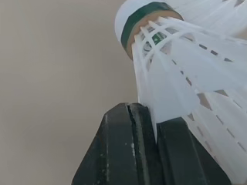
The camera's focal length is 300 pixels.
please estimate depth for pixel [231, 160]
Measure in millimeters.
94 mm.
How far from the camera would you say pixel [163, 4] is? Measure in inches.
4.6 in.
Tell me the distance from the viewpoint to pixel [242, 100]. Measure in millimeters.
96 mm.
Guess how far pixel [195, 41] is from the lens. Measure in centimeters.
9.9 cm.
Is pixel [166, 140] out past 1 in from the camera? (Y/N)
Y.
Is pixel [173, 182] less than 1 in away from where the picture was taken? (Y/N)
N.
